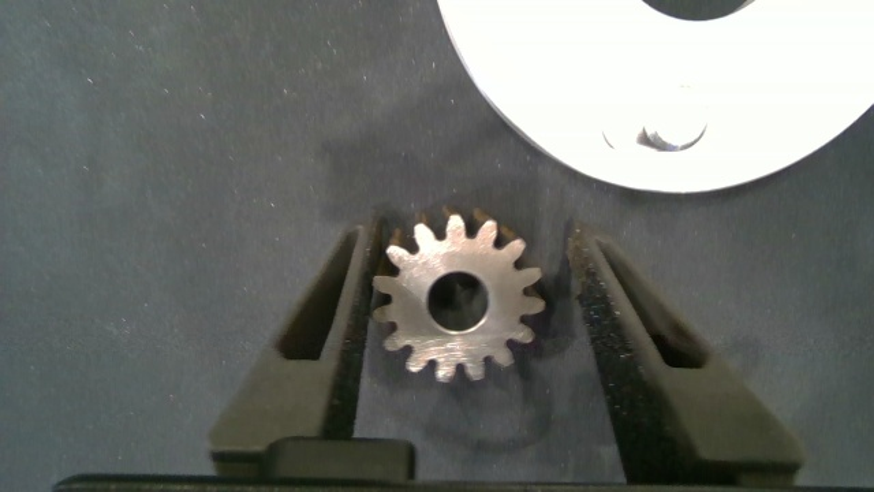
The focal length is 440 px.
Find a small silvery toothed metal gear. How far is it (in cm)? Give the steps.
Pixel: (456, 309)
Endpoints: (458, 216), (458, 364)
Apparent size = 364 - 216 = 148 px
True size ≈ 3.9 cm
Depth = focal length × true size / apparent size = 440 × 3.9 / 148 = 11.6 cm
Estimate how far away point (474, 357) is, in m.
0.118
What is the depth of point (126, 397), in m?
0.133
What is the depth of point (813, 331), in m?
0.142
